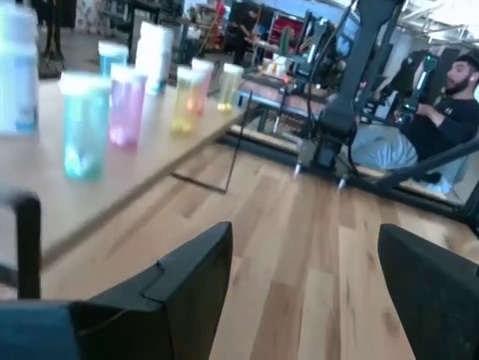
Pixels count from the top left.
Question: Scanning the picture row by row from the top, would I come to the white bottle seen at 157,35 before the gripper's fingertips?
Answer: yes

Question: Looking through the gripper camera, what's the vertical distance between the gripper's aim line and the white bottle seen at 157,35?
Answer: up 9.3 cm

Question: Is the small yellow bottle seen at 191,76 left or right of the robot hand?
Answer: left

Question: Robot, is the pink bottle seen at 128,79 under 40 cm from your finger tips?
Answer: yes

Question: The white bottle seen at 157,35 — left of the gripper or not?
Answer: yes

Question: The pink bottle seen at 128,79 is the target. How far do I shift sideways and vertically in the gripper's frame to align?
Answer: left 12.8 cm, up 4.6 cm

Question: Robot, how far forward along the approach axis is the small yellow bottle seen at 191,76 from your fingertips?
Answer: roughly 23.1 cm

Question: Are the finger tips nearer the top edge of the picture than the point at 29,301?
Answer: yes

